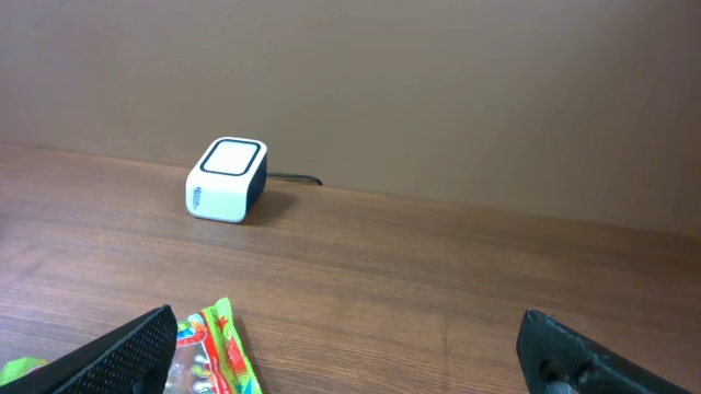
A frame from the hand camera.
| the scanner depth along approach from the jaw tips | 0.38 meters |
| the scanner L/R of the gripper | Left |
